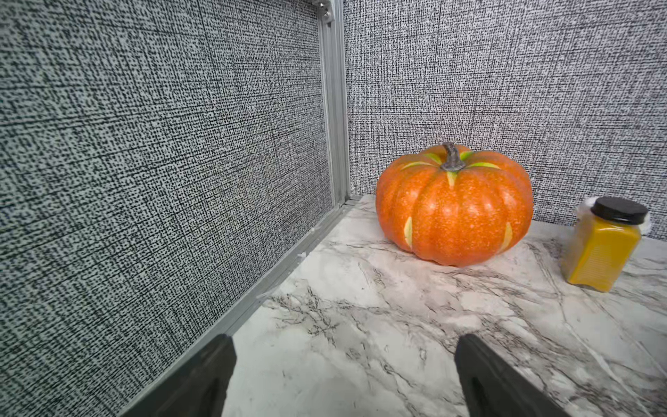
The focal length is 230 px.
Input: Going 34 cm along the direction the fingers point: short of the yellow spice jar at (x=602, y=249) still? Answer yes or no.
Output: No.
Input: Are my fingertips within 20 cm of the pumpkin at (x=455, y=212)? Answer yes or no.
Output: No.
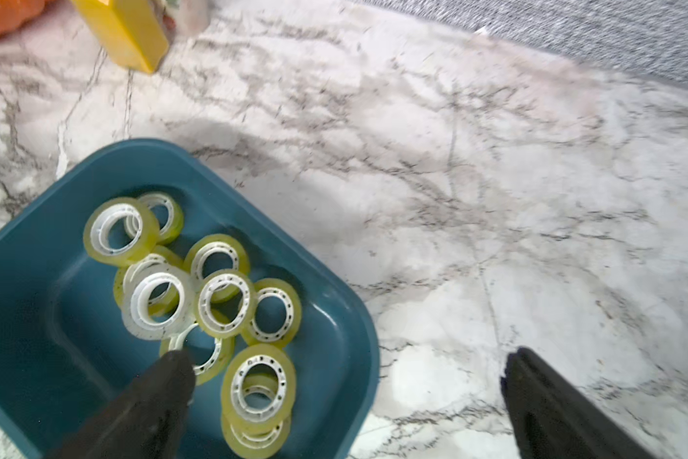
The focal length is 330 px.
Input: Going 9 cm along the direction the fingers point: short of the tape rolls at (x=226, y=301) still? Answer yes or no.
Output: Yes.
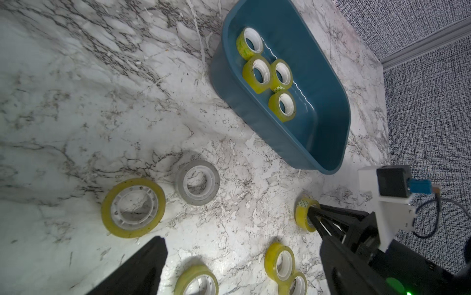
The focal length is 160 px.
Input: Going 10 cm along the direction the fingers point: short of the teal storage box at (x=329, y=107) still? Answer yes or no.
Output: Yes.
